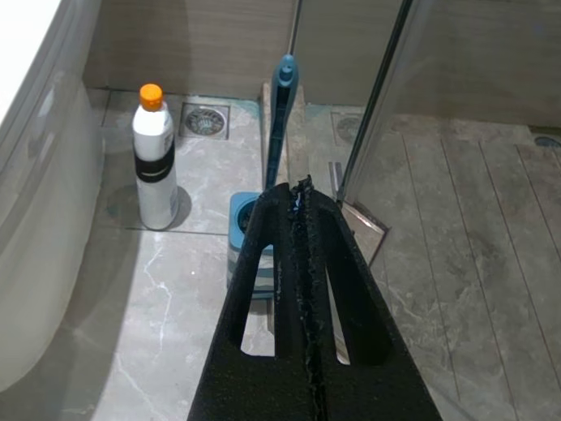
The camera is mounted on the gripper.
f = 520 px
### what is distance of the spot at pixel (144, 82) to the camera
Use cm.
100.3 cm

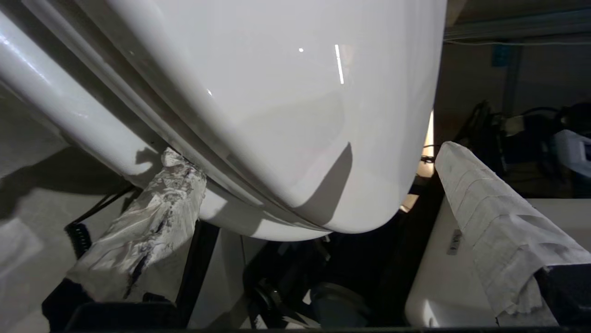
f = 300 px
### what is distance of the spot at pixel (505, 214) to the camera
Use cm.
8.6 cm

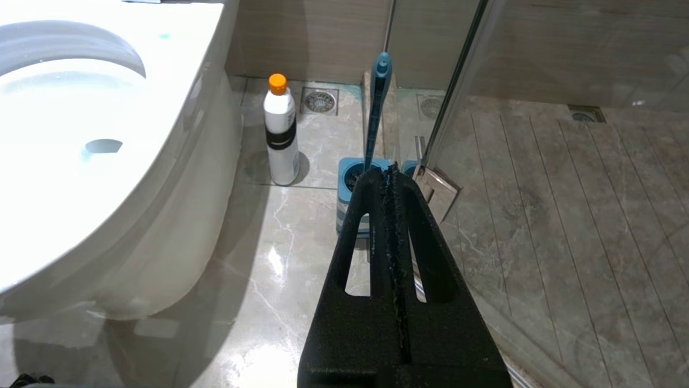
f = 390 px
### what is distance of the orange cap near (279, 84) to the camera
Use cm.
65.6 cm

